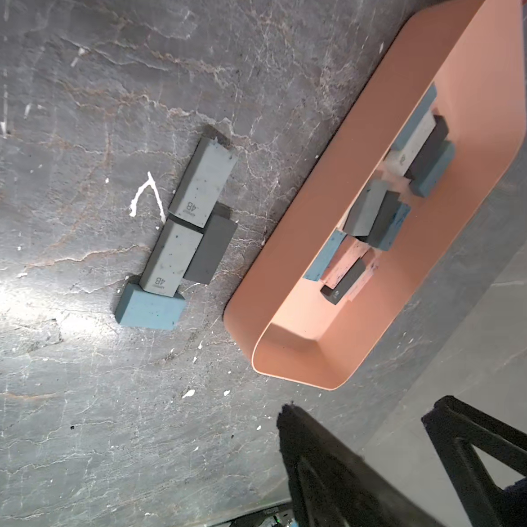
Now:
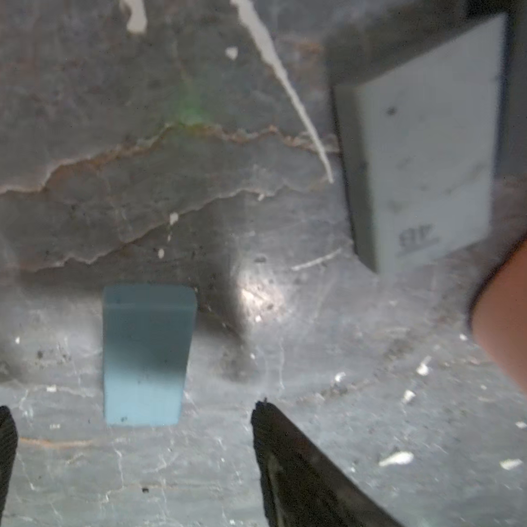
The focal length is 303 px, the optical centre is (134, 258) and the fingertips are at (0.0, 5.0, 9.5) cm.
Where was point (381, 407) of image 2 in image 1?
[185, 365]
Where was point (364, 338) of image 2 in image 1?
[182, 332]
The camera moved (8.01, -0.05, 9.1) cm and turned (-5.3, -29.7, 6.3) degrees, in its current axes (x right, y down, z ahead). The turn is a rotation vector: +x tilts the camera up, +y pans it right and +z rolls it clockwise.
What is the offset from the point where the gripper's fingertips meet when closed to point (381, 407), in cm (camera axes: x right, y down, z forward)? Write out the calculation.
Match in image 1: (185, 365)
Lens distortion: small
With the camera's turn undone = (185, 365) rotated by (5.3, 29.7, -6.3) degrees = (391, 341)
Parallax in y = 341 - 407 = -66 px
Pixels from centre = 341 - 258 = 83 px
Depth = (focal length * move down - pixels from centre * move ahead) / parallax = (303 * (-0.05) - 83 * 9.1) / (-66) = (-15.15 - 755.3) / (-66) = -770.45 / (-66) = 11.7 cm
Right of the camera ~ 9.6 cm
Down from the camera ~ 5.4 cm
Offset = (right, down, depth) - fingertips = (9.6, 5.4, 11.7) - (0.0, 5.0, 9.5) = (9.6, 0.4, 2.2) cm
Between the fingers? no
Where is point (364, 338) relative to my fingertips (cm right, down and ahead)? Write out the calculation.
Match in image 1: (182, 332)
Lens distortion: small, but non-square pixels can throw off triangulation
Estimated depth ~ 9.5 cm
Right of the camera = (x - centre x) * depth / focal length = (364 - 134) * 9.5 / 303 = 7.2 cm
Down from the camera = (y - centre y) * depth / focal length = (338 - 258) * 9.5 / 303 = 2.5 cm
Offset = (right, down, depth) - fingertips = (7.2, 2.5, 9.5) - (0.0, 5.0, 9.5) = (7.2, -2.5, 0.0) cm
Between the fingers? no
